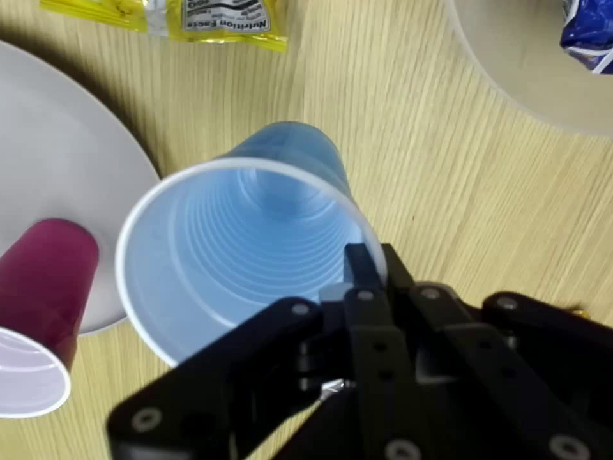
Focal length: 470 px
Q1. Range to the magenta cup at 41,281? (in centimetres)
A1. From the viewpoint of this photo, the magenta cup at 41,281 is 29.5 centimetres away.

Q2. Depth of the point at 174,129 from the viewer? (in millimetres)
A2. The camera sees the point at 174,129 at a depth of 319 millimetres.

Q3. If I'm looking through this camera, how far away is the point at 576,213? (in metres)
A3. The camera is separated from the point at 576,213 by 0.358 metres.

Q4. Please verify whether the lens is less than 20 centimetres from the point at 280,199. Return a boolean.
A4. False

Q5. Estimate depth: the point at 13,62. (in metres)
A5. Measured from the camera, the point at 13,62 is 0.286 metres away.

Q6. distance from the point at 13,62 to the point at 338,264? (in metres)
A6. Going straight from the point at 13,62 to the point at 338,264 covers 0.244 metres.

